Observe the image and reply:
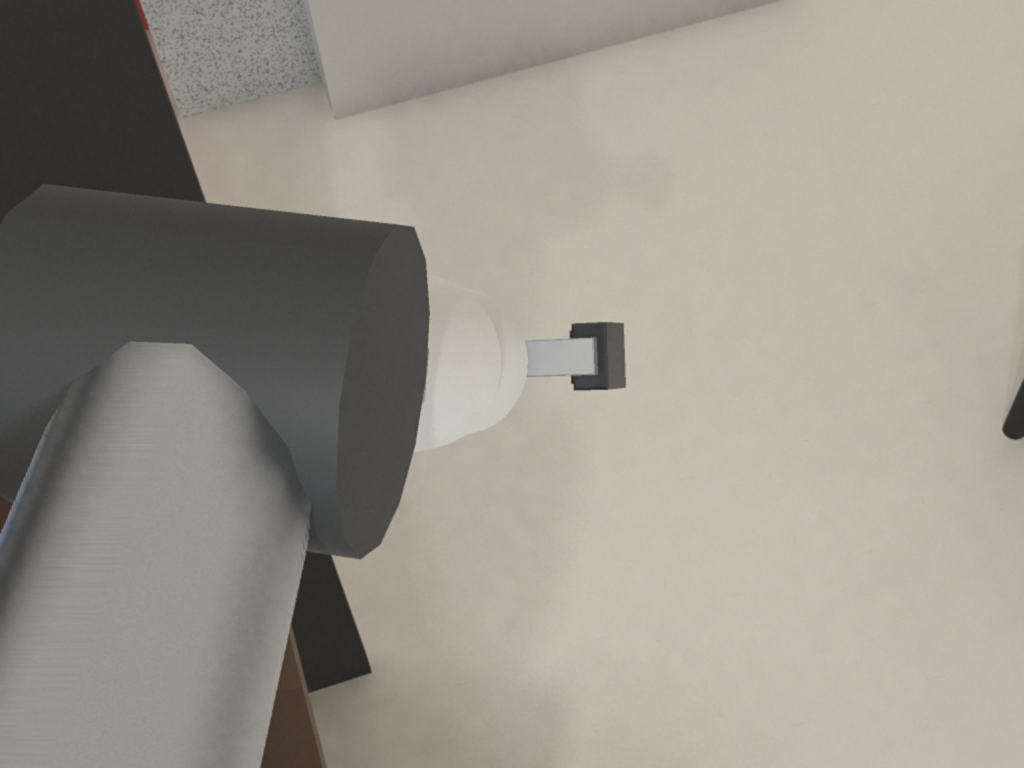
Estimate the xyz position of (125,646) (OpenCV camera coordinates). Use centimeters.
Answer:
(-7.7, 5.2, 27.6)

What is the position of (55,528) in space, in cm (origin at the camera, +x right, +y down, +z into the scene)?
(-9.7, 3.1, 29.7)

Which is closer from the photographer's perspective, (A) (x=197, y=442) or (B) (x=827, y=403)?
(A) (x=197, y=442)

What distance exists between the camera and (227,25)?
199.7 centimetres

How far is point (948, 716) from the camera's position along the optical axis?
151.9cm

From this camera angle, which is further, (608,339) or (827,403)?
(827,403)

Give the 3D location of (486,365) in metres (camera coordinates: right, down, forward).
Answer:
(-0.009, -0.007, 0.495)

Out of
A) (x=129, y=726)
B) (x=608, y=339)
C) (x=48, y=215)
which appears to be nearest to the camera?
(x=129, y=726)

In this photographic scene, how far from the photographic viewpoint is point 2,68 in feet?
2.609

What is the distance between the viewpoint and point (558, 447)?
1.742m

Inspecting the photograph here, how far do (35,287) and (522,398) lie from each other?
144.7 cm

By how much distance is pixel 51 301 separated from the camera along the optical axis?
34.5cm

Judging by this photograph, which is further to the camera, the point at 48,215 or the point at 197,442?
the point at 48,215

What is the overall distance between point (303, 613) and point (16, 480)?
3.559 feet

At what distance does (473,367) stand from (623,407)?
129.7 centimetres

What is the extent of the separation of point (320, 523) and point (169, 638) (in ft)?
0.239

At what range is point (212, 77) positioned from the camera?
2.062 meters

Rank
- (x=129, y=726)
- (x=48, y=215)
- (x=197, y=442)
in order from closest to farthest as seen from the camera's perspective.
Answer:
(x=129, y=726)
(x=197, y=442)
(x=48, y=215)

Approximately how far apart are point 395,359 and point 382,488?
0.036 metres

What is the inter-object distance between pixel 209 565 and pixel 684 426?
1478 millimetres

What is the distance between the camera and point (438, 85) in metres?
2.093

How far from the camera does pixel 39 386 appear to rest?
1.130 ft

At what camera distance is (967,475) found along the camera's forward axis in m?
1.686
